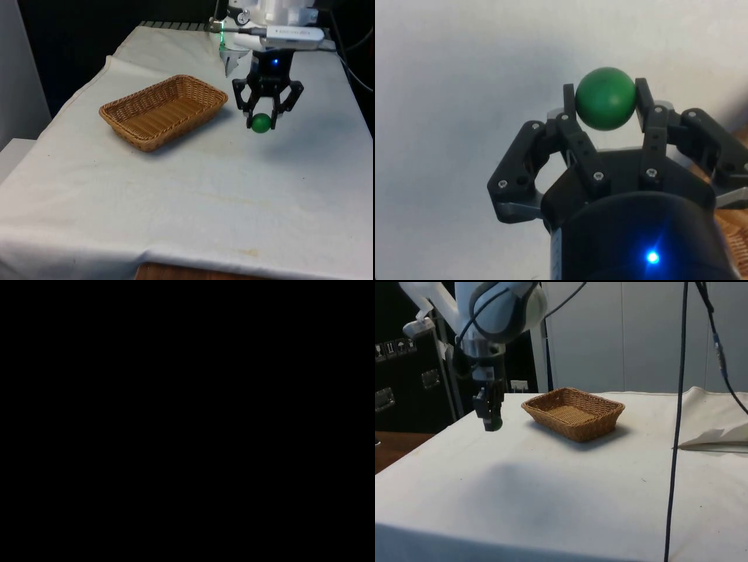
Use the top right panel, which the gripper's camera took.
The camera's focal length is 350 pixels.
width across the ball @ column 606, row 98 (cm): 3.4
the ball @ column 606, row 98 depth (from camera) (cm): 19.8
